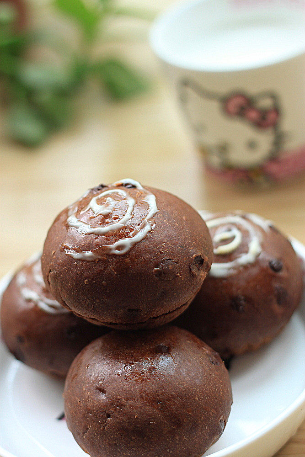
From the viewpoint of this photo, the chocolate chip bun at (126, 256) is 332mm away.
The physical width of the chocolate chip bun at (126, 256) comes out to 73mm.
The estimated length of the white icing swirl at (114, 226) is 45mm.
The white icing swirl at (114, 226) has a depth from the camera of 336mm.
